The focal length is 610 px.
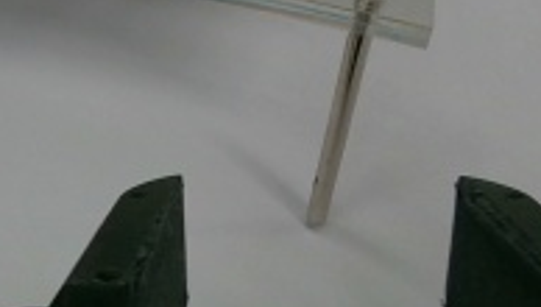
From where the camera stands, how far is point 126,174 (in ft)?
0.618

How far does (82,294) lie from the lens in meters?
0.070

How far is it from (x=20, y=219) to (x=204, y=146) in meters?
0.060

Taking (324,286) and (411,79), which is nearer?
(324,286)

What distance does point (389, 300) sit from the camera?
0.165 metres

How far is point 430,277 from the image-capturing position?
170mm

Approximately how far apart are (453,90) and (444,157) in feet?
0.111

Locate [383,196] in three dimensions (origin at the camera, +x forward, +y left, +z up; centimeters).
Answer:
(18.8, -3.5, -1.4)

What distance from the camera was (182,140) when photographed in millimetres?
199

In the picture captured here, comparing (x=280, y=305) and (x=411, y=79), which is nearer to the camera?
(x=280, y=305)

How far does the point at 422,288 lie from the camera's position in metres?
0.168

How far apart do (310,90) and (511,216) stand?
0.137 m

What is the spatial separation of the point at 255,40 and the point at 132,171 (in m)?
0.077

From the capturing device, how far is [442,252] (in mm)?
176

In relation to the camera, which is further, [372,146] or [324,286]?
[372,146]

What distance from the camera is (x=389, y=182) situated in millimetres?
193

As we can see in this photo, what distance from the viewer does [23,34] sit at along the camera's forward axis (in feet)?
0.753

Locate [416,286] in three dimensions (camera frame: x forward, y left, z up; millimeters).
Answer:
(168, -41, -37)

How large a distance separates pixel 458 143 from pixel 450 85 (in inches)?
1.16

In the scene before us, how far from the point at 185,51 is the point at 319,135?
2.46 inches

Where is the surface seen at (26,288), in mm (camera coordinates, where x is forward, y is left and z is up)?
(160, 65, -36)
